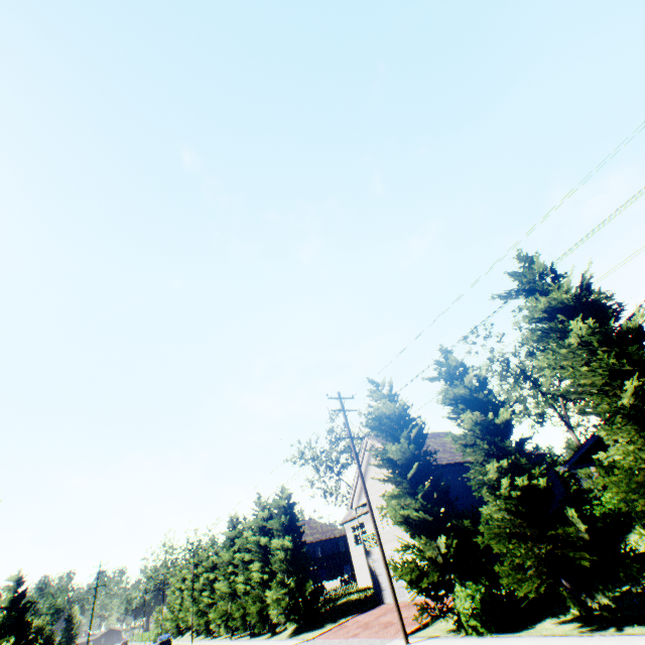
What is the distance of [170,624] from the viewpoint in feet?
201

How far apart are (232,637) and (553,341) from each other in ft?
145

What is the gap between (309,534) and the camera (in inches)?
2394

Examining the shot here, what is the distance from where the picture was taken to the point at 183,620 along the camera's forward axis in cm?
5100

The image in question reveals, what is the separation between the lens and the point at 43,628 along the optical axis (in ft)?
112

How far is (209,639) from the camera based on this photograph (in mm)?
42156

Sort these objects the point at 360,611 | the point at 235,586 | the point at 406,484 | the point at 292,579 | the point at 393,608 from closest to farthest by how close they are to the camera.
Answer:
the point at 406,484
the point at 393,608
the point at 360,611
the point at 292,579
the point at 235,586

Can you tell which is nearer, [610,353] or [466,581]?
[610,353]

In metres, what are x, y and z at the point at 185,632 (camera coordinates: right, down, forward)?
(-24.20, 54.92, 57.16)

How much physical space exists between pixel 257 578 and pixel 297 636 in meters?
7.66

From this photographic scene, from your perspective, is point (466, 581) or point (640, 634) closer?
point (640, 634)

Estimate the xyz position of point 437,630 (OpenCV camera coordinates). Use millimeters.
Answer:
(5367, 14320, 15000)

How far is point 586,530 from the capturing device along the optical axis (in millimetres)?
10945

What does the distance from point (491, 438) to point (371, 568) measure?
20.0m

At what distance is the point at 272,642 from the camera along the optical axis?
24.3m

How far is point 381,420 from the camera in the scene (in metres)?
19.1

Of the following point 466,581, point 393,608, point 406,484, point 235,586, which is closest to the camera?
point 466,581

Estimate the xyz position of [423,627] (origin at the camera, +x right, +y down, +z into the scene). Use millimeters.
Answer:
(5050, 15199, 16078)

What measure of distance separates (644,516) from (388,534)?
1893 centimetres

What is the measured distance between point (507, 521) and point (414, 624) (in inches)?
383

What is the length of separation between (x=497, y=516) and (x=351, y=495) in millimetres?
17894

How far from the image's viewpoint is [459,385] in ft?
49.1
